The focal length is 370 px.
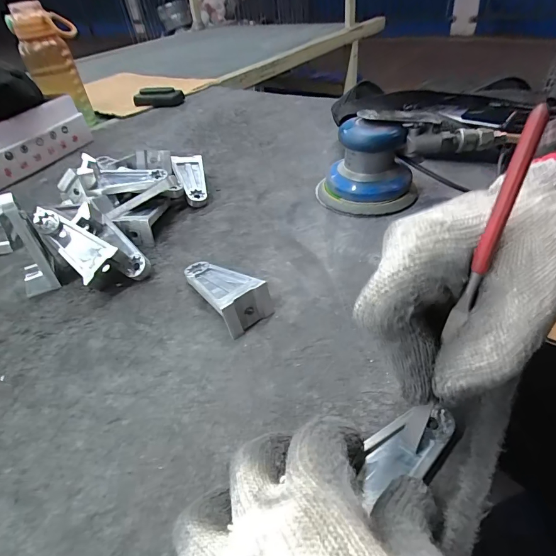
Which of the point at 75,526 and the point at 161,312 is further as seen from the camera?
the point at 161,312

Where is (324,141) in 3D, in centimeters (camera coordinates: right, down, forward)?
(7.6, -22.0, 59.2)

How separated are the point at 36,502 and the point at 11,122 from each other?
569 mm

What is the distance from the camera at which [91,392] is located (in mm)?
269

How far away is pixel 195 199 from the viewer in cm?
46.3

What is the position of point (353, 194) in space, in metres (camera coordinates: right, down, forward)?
(0.086, -0.094, 0.414)

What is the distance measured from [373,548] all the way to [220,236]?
1.093 feet

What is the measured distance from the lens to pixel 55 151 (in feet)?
2.00

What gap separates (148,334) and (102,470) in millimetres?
109

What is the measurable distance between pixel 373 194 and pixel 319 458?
31.5 centimetres

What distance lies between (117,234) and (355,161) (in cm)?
26.8

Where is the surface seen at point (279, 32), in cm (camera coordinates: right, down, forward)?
(0.6, -102.5, 153.0)

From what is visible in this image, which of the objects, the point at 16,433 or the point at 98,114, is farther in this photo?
the point at 98,114

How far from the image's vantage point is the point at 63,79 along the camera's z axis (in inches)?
29.64

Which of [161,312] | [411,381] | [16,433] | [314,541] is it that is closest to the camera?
[314,541]

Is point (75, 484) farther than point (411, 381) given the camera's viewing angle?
Yes

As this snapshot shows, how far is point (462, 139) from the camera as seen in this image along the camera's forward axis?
0.39 m

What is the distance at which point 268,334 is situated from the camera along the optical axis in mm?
296

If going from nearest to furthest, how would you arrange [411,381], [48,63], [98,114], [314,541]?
[314,541] < [411,381] < [48,63] < [98,114]

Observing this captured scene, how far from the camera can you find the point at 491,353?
0.15m

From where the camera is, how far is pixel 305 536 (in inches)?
4.88

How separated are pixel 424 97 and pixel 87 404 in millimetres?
536

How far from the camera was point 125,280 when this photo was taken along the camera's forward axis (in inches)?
14.24
